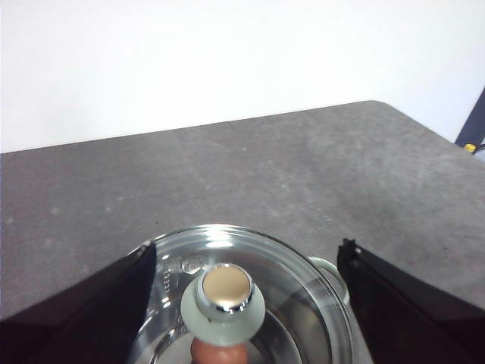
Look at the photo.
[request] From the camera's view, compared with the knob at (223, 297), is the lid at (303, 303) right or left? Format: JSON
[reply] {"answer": "right"}
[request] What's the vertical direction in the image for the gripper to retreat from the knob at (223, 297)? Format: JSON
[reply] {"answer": "up"}
